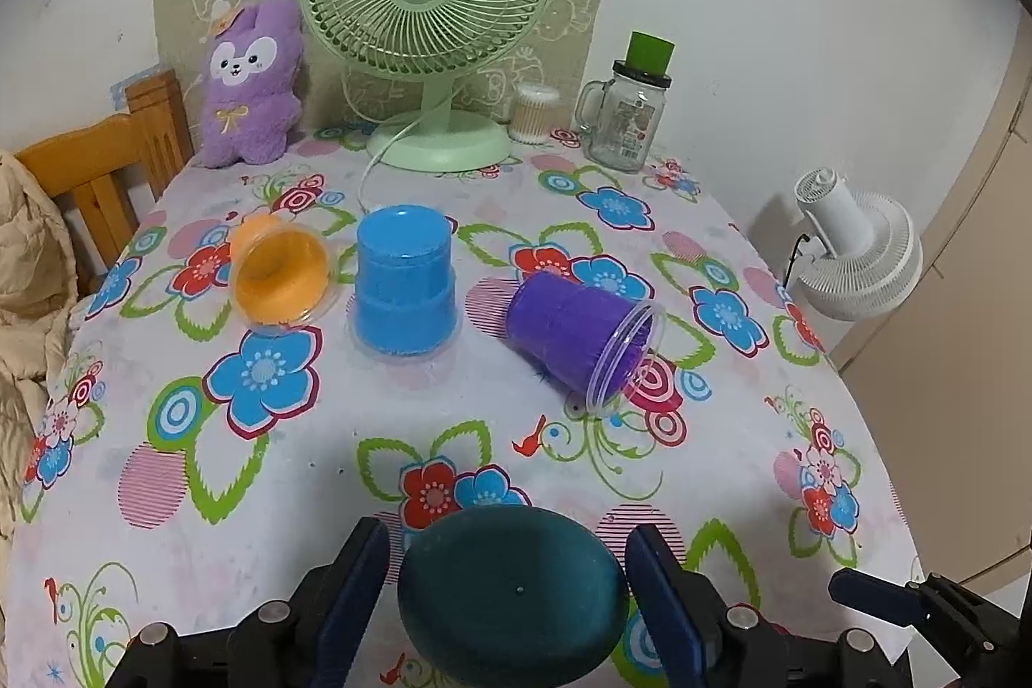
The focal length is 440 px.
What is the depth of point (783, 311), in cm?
37.8
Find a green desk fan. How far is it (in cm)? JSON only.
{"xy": [431, 40], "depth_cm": 28.0}
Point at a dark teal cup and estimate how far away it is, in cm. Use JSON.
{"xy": [511, 597], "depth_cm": 10.4}
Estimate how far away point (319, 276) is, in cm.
28.4
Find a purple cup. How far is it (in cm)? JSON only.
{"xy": [581, 334], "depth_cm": 23.1}
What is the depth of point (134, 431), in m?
0.217
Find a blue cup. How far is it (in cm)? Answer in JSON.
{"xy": [404, 284], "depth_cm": 22.8}
